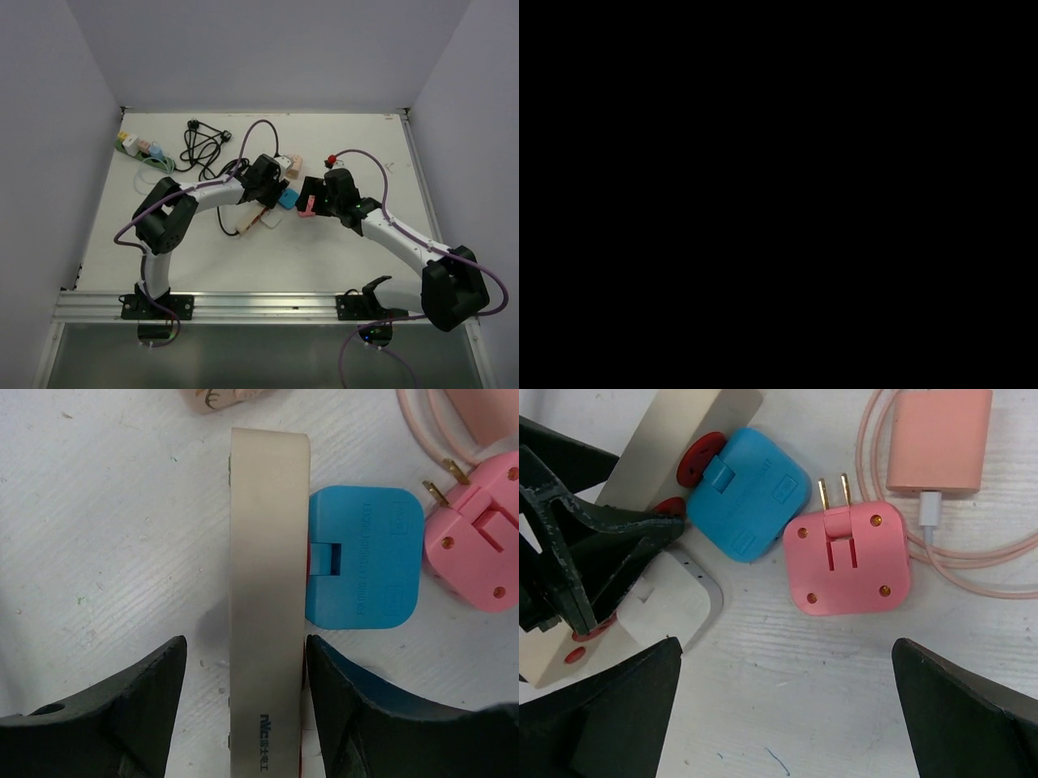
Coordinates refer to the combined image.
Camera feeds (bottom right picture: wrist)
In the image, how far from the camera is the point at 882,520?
0.628 feet

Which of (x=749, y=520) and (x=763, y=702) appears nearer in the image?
(x=749, y=520)

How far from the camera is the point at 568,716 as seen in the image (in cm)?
7.6

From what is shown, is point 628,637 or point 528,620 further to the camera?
point 628,637

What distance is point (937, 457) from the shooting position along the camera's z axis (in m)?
0.172

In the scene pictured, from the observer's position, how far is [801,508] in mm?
219

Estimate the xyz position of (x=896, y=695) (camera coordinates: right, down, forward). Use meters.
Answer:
(0.068, 0.065, 0.216)

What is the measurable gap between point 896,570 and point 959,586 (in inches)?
1.28

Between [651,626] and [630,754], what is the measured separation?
0.527 ft

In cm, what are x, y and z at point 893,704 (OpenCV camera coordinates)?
(6.7, 7.0, 21.7)

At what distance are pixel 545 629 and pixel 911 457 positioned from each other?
0.191 m

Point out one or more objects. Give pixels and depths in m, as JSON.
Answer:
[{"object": "strip", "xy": [689, 420], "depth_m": 0.196}, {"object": "loose pink plug", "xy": [848, 557], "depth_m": 0.200}, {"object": "peach charger", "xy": [938, 440], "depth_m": 0.170}, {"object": "white plug", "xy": [668, 601], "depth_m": 0.250}]

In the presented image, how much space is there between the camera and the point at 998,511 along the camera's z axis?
0.187 metres

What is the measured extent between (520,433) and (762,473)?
0.384 feet

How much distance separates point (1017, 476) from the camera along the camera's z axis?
183 millimetres

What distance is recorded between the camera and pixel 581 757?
7.9 cm

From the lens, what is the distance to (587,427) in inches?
11.05
